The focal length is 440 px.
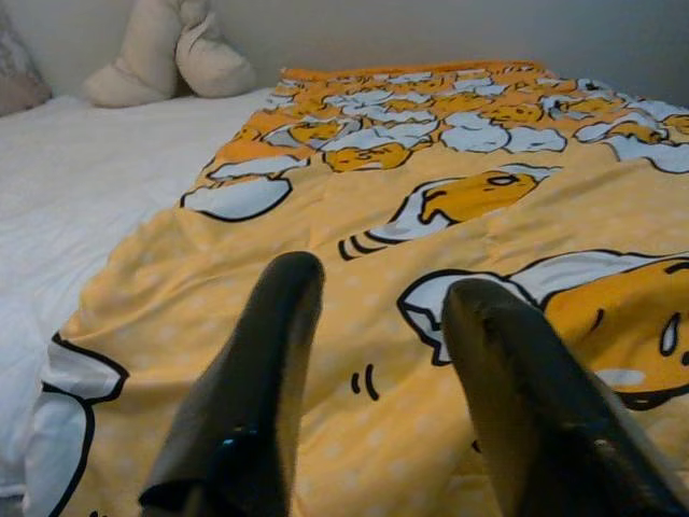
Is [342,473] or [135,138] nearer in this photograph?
[342,473]

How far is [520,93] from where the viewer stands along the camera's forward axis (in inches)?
35.39

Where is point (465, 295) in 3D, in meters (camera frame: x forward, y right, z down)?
(0.094, 0.026, 0.009)

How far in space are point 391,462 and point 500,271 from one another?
17.1 centimetres

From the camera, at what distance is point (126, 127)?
37.70 inches

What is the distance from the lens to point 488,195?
1.521 feet

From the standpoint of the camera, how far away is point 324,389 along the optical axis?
11.36 inches

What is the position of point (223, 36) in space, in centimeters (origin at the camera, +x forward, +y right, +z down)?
(124.8, -34.8, -63.3)

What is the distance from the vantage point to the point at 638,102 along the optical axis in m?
0.755

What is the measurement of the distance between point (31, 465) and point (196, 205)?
27.7 centimetres

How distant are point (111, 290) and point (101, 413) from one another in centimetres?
9.1

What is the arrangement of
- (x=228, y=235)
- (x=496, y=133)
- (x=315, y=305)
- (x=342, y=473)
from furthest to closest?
(x=496, y=133), (x=228, y=235), (x=342, y=473), (x=315, y=305)

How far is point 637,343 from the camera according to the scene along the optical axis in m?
0.292

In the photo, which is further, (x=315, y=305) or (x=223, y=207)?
(x=223, y=207)

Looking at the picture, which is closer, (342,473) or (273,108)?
(342,473)

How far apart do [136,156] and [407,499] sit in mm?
725

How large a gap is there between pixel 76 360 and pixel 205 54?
1074mm

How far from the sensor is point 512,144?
61.8 cm

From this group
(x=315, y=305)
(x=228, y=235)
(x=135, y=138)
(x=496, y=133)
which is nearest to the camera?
(x=315, y=305)

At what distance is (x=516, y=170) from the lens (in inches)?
20.38

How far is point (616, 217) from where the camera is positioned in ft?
1.318

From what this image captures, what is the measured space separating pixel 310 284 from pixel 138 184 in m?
0.635

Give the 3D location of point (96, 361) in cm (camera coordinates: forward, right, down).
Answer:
(30.7, -17.5, 7.4)
